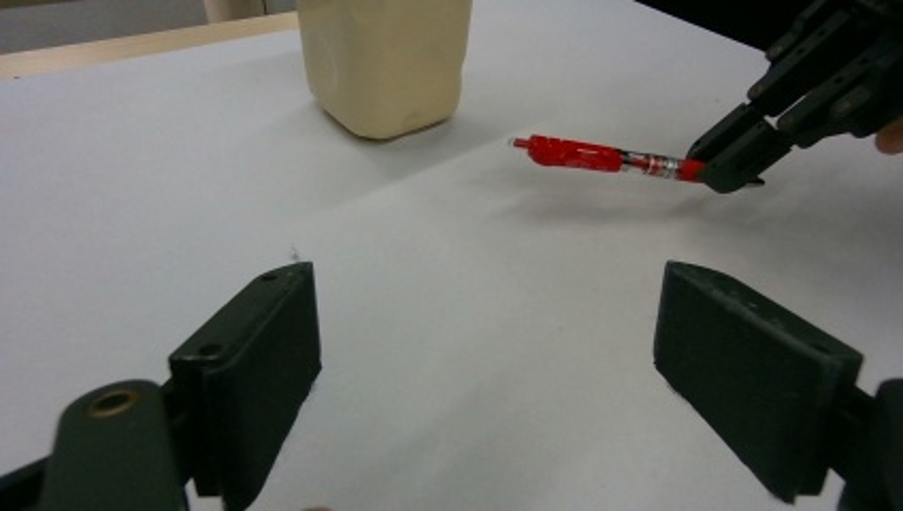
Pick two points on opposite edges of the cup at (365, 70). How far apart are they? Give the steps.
Real size ≈ 9.8 cm
Edge pixels: (305, 70), (461, 70)
Size in pixels = 461 - 305 = 156 px
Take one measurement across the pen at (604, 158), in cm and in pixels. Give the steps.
Real size ≈ 10.4 cm
Edge pixels: (513, 146), (699, 172)
Size in pixels = sqrt((699 - 513)^2 + (172 - 146)^2) = 188 px
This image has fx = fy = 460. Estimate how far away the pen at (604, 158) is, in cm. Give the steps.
Depth = focal length * real size / size in pixels = 460 * 10.4 / 188 = 25.4 cm
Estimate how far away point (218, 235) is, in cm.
22.5
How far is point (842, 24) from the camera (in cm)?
21.7
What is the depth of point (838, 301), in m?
0.234
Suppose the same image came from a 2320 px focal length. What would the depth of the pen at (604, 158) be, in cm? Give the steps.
Depth = focal length * real size / size in pixels = 2320 * 10.4 / 188 = 128.3 cm
